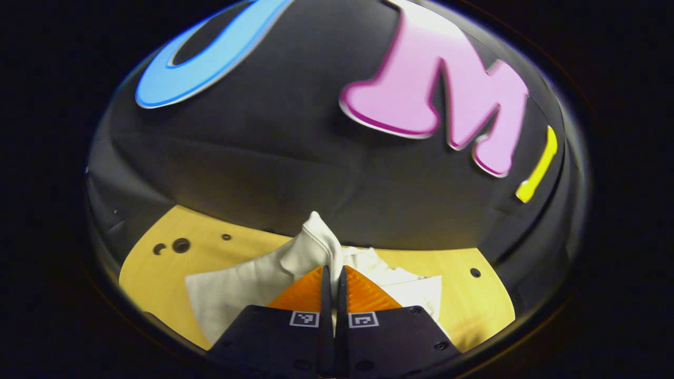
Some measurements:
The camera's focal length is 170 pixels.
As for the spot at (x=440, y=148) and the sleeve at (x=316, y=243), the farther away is the spot at (x=440, y=148).
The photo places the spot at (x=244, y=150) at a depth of 0.186 m.
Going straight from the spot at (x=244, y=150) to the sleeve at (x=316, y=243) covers 0.156 m.
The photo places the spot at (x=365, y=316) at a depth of 0.061 m.
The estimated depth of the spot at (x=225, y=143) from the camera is 0.176 m.
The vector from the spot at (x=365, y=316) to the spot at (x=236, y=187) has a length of 0.262 m.
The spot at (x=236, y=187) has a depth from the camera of 0.238 m.
